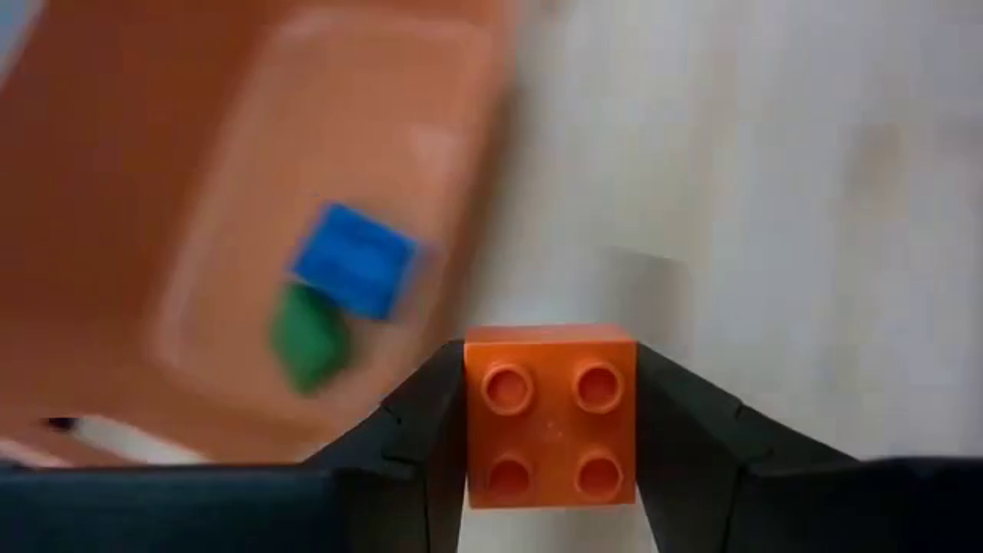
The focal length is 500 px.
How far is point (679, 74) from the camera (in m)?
0.203
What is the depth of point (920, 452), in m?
0.159
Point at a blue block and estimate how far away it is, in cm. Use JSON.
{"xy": [355, 261], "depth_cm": 18.1}
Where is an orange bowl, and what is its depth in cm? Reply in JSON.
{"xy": [186, 123], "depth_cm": 20.8}
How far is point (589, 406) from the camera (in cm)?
8.4
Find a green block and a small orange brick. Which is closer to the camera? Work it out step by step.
Green block: pixel (311, 338), depth ≈ 17.9 cm
Small orange brick: pixel (552, 415), depth ≈ 8.5 cm
Depths: 8.5 < 17.9
Closer: small orange brick
